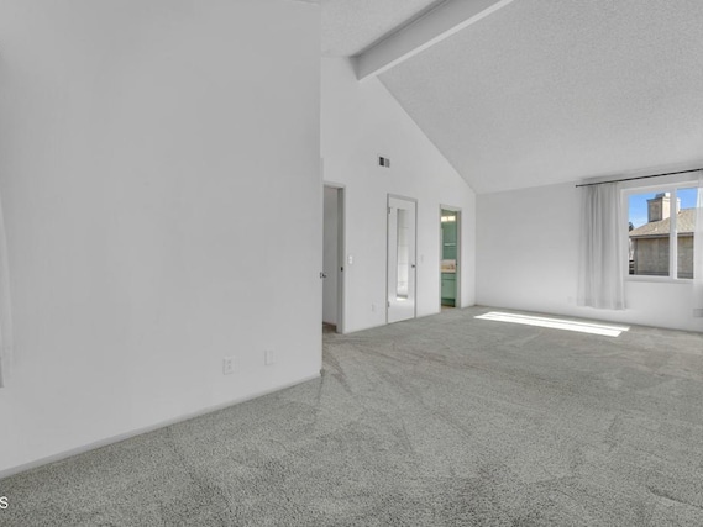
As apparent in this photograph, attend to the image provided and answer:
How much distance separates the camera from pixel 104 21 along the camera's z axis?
83.3 inches

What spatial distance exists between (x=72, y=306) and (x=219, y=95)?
1.69m

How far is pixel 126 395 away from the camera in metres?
2.21

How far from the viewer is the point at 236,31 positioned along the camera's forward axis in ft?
8.86

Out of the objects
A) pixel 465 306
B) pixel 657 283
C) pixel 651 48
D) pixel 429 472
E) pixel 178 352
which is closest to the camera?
pixel 429 472

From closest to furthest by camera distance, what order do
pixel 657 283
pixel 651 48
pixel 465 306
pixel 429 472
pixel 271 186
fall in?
pixel 429 472 < pixel 271 186 < pixel 651 48 < pixel 657 283 < pixel 465 306

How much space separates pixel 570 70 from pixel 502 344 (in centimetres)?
342

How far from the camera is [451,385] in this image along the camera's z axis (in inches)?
122

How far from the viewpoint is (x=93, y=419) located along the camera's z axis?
82.6 inches

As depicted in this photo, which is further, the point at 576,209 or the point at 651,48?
the point at 576,209

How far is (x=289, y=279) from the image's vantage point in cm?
302

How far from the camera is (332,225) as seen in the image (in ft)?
18.3

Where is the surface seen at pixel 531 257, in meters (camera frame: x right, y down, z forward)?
(3.49, -0.12, 6.95)

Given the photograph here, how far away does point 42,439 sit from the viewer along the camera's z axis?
194cm

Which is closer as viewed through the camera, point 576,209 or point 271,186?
point 271,186

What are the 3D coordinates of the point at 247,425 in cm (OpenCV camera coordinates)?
(-69, 107, 238)

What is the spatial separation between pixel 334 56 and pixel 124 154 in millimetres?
3573

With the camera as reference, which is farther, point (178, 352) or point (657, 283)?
point (657, 283)

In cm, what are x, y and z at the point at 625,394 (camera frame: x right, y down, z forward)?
(225, 107, 295)

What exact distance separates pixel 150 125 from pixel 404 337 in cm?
374

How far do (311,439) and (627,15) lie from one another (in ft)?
15.7

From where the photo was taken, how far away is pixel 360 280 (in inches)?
203

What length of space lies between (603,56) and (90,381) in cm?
560
